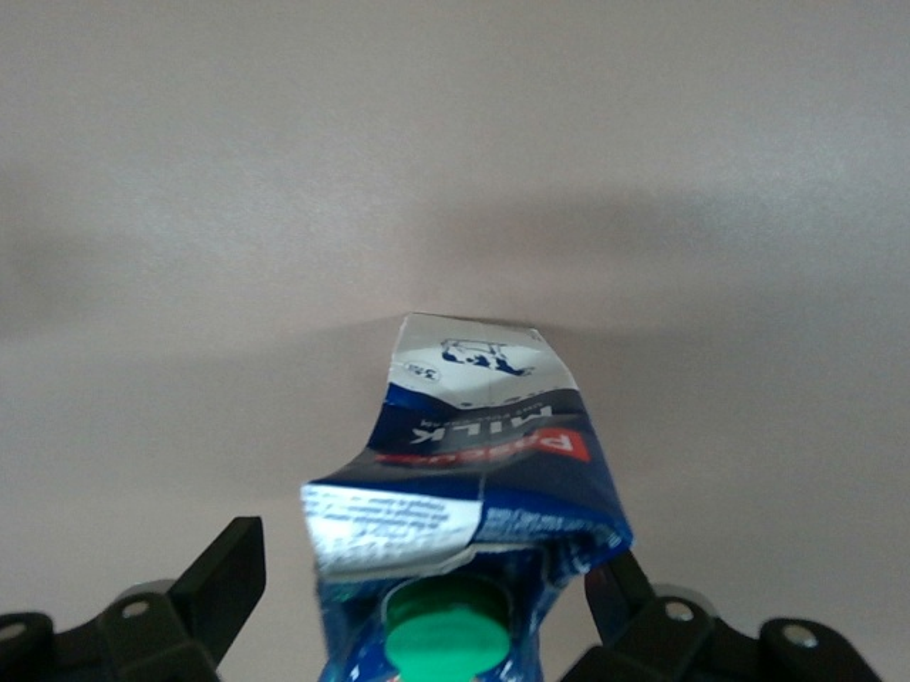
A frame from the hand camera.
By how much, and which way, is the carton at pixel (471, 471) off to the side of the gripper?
About 1.3 centimeters right.
